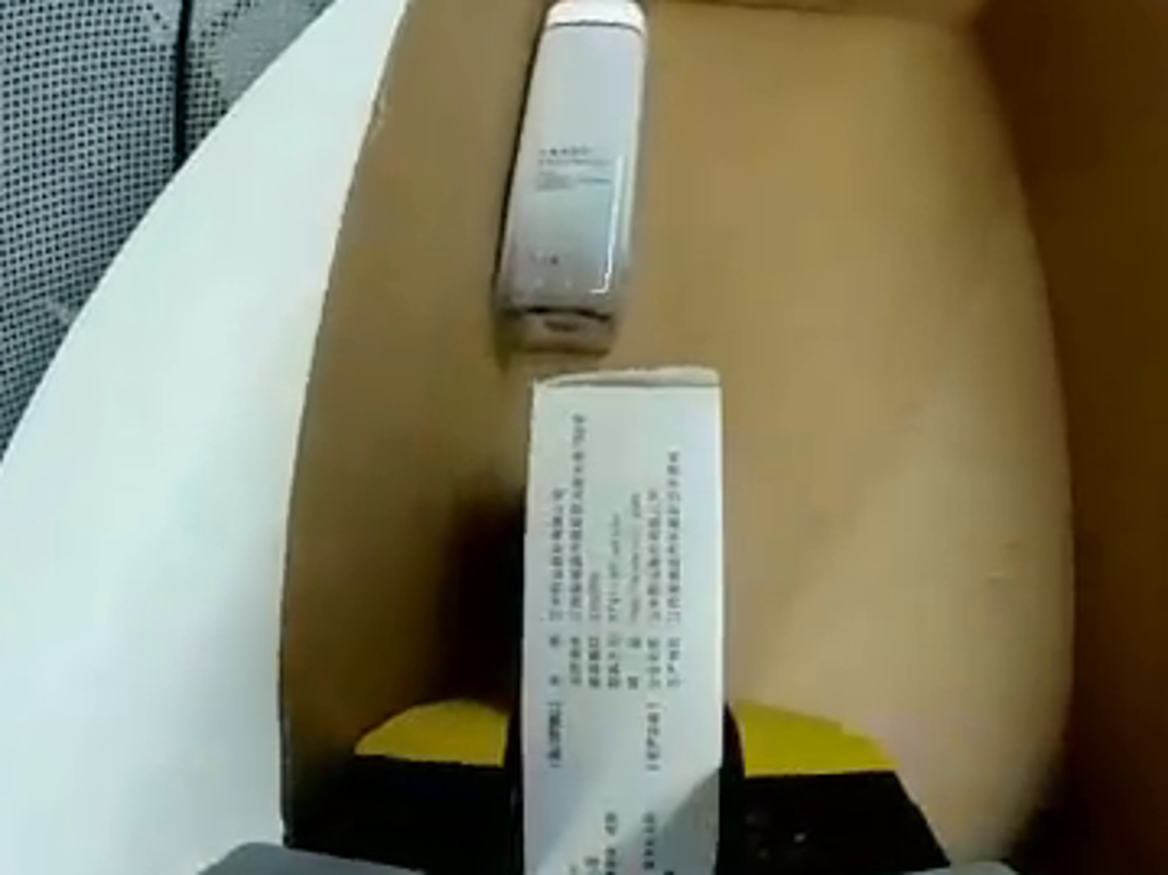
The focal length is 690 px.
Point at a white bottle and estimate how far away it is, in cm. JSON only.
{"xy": [564, 268], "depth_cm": 14.5}
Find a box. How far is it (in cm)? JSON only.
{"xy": [967, 226], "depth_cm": 17.2}
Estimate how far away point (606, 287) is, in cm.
14.6
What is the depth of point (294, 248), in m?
0.180
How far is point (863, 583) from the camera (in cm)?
14.7
